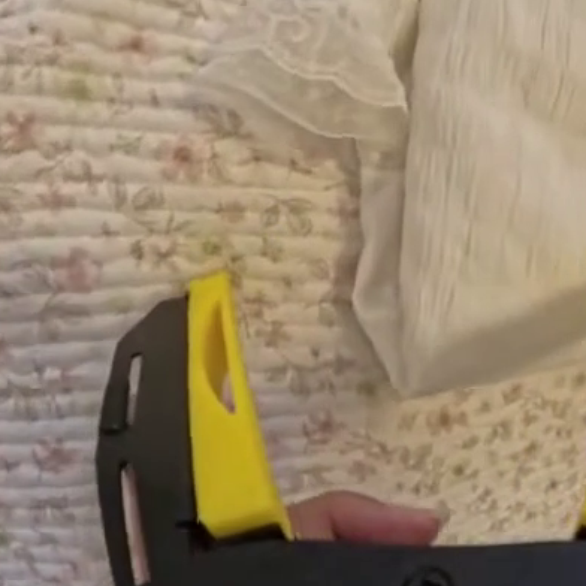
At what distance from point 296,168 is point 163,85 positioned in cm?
5.6

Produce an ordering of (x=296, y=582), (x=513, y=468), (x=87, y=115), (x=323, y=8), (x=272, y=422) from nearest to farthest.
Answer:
(x=296, y=582) < (x=323, y=8) < (x=87, y=115) < (x=272, y=422) < (x=513, y=468)

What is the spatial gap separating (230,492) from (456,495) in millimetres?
160

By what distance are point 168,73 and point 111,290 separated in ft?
0.246

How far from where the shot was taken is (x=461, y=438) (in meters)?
0.186

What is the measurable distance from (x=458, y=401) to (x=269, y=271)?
0.349 feet

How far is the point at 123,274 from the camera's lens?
0.145 metres

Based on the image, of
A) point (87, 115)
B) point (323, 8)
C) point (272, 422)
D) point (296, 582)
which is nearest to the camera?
point (296, 582)

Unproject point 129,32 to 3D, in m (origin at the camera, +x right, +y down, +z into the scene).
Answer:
(-0.064, -0.086, 0.130)

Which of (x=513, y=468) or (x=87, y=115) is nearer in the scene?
(x=87, y=115)

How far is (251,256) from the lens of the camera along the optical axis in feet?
0.503

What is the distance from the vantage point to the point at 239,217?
5.94 inches

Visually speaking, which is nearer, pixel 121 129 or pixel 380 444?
pixel 121 129

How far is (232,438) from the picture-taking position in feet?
0.264

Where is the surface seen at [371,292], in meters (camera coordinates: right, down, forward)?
(0.028, 0.000, 0.150)

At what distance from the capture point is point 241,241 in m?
0.152

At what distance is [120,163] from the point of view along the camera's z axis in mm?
139

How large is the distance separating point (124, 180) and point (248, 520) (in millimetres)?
114

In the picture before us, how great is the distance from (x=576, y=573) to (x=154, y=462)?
7.4 cm

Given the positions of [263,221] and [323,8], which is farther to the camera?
[263,221]

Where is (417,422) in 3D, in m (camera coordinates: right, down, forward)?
(0.052, 0.058, 0.177)

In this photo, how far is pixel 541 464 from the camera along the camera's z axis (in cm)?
20.8

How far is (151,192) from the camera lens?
0.143 meters
